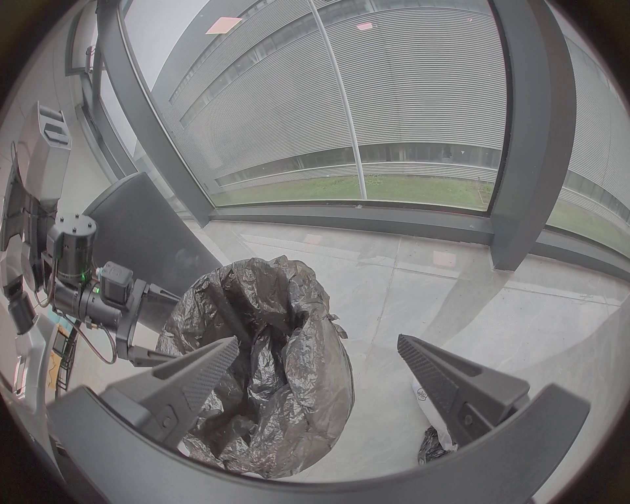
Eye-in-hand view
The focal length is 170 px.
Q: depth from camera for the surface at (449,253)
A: The surface at (449,253) sits about 37.6 cm away.
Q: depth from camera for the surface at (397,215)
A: The surface at (397,215) sits about 46.5 cm away.
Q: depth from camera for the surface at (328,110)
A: The surface at (328,110) sits about 38.0 cm away.
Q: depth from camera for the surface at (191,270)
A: The surface at (191,270) sits about 38.9 cm away.
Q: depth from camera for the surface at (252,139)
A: The surface at (252,139) sits about 55.0 cm away.
